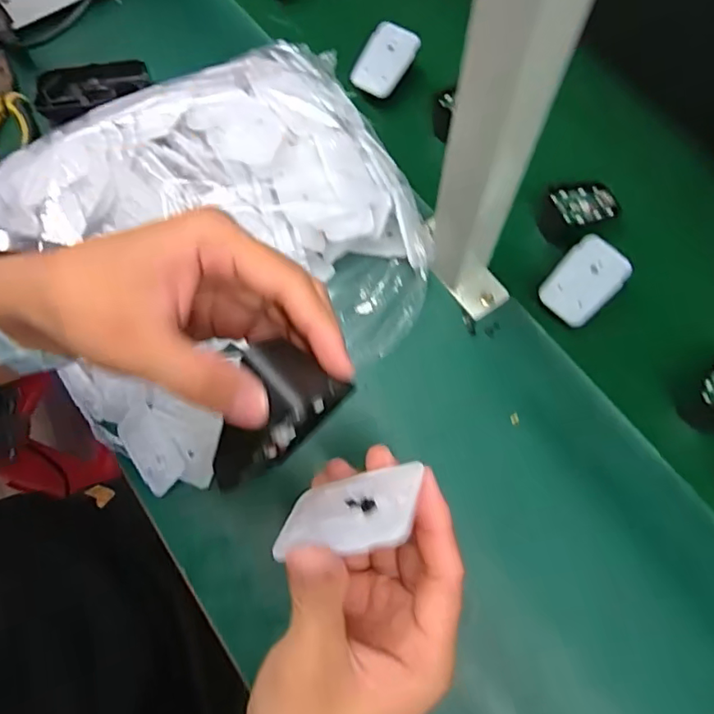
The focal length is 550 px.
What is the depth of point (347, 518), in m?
0.229
